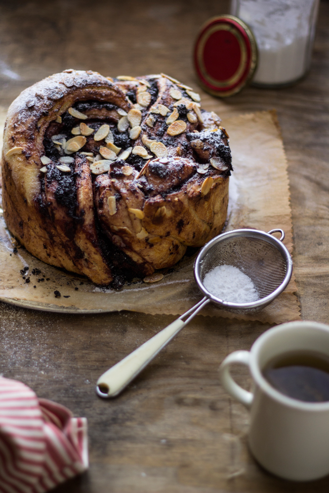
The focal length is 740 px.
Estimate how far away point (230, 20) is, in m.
0.713
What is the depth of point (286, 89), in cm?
78.4
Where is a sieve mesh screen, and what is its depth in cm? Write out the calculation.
Pixel: (248, 261)
Edge pixels: (208, 250), (285, 271)
Size in pixels = sqrt((285 - 208)**2 + (271 - 250)**2) = 80 px
Actual size ~ 6.2 cm
Depth = focal length * actual size / size in pixels = 740 * 6.2 / 80 = 57.4 cm
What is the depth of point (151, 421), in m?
0.492
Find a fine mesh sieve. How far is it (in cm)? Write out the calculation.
Pixel: (213, 255)
Edge pixels: (96, 391), (283, 235)
Size in pixels = sqrt((283 - 96)**2 + (391 - 235)**2) = 244 px
Actual size ~ 18.5 cm
Depth = focal length * actual size / size in pixels = 740 * 18.5 / 244 = 56.1 cm
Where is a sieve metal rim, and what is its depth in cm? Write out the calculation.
Pixel: (249, 234)
Edge pixels: (195, 278), (290, 256)
Size in pixels = sqrt((290 - 195)**2 + (278 - 256)**2) = 98 px
Actual size ~ 7.4 cm
Depth = focal length * actual size / size in pixels = 740 * 7.4 / 98 = 55.9 cm
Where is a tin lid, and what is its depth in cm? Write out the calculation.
Pixel: (225, 55)
Edge pixels: (222, 96), (227, 14)
Size in pixels = sqrt((227 - 222)**2 + (96 - 14)**2) = 82 px
Actual size ~ 8.2 cm
Depth = focal length * actual size / size in pixels = 740 * 8.2 / 82 = 74.0 cm
